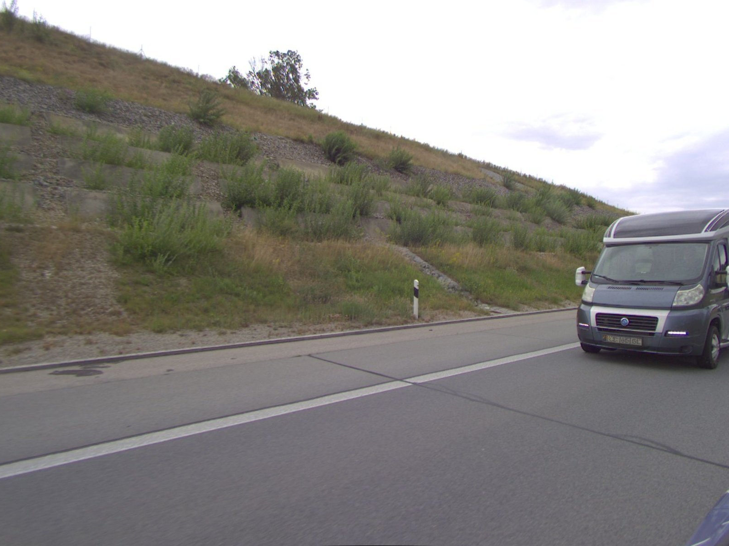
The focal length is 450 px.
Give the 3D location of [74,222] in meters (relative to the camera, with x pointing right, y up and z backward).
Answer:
(-8.76, 1.47, -13.92)

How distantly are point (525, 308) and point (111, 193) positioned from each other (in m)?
14.1

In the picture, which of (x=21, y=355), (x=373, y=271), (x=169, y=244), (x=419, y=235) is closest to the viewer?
(x=21, y=355)

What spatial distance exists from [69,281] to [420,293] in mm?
9615

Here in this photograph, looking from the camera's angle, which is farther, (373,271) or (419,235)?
(419,235)

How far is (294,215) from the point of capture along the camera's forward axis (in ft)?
65.1

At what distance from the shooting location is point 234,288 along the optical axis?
39.2 feet

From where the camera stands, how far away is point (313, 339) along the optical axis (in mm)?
9810

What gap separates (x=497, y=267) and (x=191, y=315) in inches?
565

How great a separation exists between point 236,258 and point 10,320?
5792 mm

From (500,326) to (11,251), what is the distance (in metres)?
11.7

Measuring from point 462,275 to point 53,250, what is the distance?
13.3m

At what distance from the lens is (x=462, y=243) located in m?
23.3

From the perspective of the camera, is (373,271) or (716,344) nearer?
(716,344)

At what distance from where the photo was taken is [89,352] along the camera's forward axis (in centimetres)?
766

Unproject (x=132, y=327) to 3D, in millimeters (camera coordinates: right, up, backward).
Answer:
(-4580, -1039, -9093)

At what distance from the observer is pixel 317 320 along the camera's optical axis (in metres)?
10.5

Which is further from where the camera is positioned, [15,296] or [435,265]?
[435,265]

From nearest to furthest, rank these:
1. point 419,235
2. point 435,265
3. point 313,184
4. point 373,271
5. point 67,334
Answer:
point 67,334 → point 373,271 → point 435,265 → point 419,235 → point 313,184

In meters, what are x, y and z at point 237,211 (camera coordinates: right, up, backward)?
(-4.37, 2.03, -15.77)

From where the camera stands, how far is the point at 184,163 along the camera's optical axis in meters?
19.6

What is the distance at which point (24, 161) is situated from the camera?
1600 centimetres

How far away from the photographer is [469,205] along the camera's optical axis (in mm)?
35539
